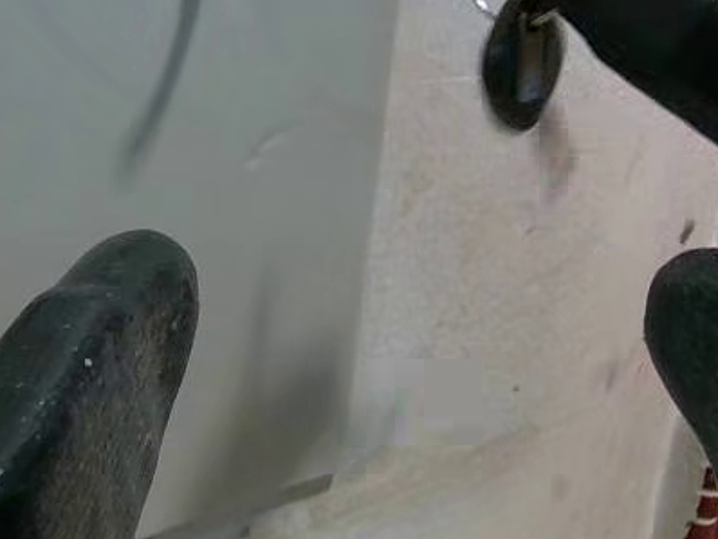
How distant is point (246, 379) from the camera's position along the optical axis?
0.225m

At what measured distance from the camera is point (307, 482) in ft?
0.848

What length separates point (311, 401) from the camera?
0.808 ft

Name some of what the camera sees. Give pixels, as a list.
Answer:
- dark key [522, 60]

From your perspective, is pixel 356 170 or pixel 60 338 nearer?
pixel 60 338

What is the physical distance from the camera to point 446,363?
0.289 m

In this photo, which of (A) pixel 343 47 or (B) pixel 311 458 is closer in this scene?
(A) pixel 343 47

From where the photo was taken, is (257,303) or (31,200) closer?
(31,200)

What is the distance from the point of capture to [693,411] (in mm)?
92

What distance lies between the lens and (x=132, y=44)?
17.0 cm

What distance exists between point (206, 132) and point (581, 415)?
0.868 feet

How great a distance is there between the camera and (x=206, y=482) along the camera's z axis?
0.752 ft

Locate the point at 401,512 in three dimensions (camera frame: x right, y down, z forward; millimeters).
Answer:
(17, 97, 301)

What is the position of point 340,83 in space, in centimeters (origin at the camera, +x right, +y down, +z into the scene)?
(-0.5, -5.5, 21.2)

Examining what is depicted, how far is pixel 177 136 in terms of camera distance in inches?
7.25

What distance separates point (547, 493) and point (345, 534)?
0.448 ft

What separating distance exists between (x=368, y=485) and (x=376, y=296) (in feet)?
0.255

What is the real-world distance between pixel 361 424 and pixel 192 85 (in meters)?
0.141
